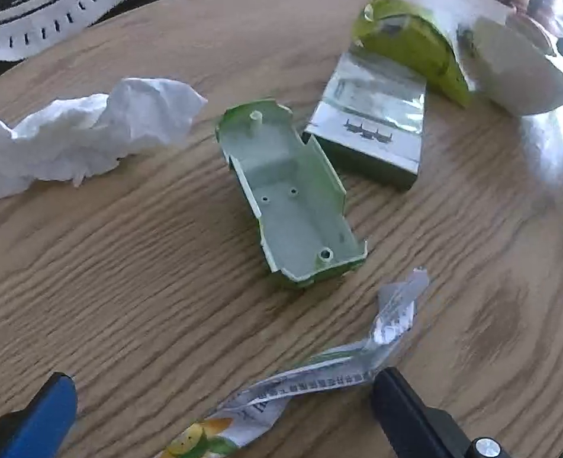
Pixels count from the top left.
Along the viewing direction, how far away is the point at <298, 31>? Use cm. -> 26.2
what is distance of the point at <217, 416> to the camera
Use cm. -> 10.5
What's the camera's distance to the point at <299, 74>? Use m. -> 0.222
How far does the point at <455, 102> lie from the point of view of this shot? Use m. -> 0.223
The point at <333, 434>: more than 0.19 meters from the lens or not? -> no
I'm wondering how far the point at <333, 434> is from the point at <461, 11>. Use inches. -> 19.0
